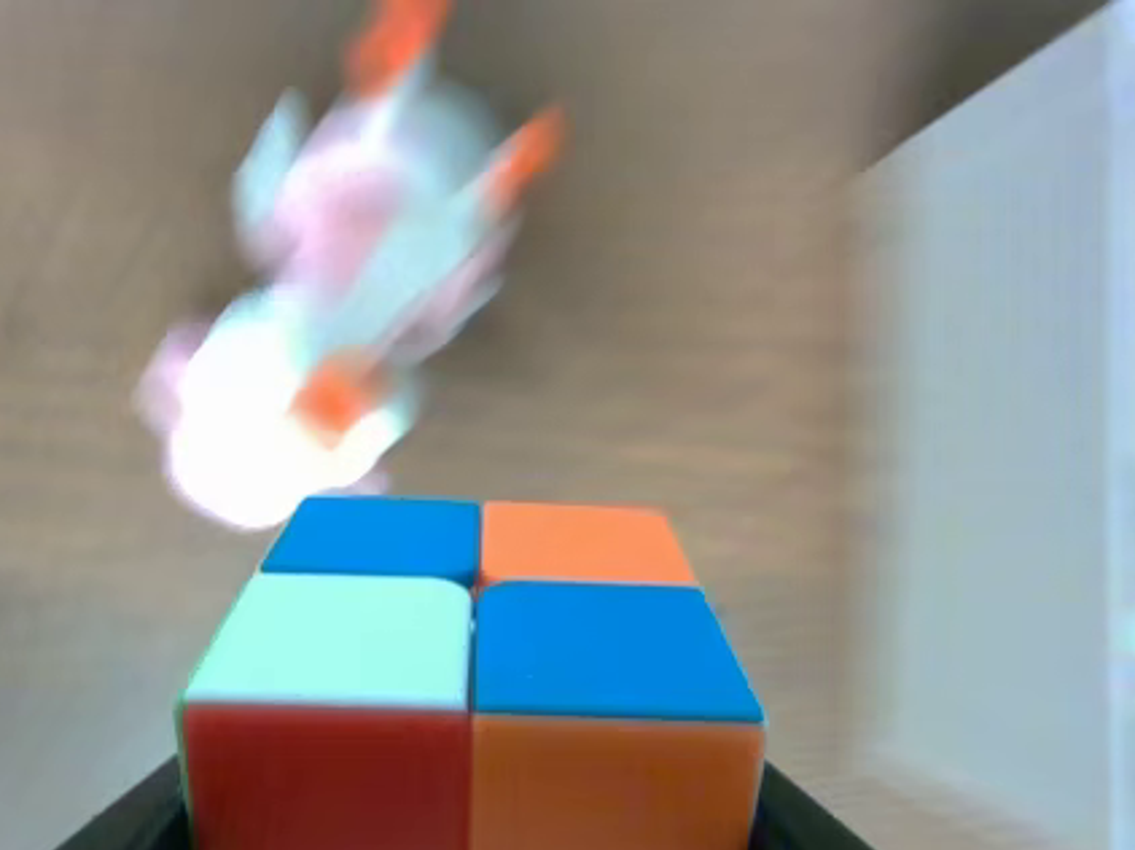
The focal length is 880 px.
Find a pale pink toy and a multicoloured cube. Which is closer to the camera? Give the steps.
Pale pink toy: pixel (377, 197), depth ≈ 21.3 cm
Multicoloured cube: pixel (474, 714), depth ≈ 7.2 cm
Depths: 7.2 < 21.3
Answer: multicoloured cube
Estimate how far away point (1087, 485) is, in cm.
19.7
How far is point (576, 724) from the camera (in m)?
0.071
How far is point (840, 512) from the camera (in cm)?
27.3
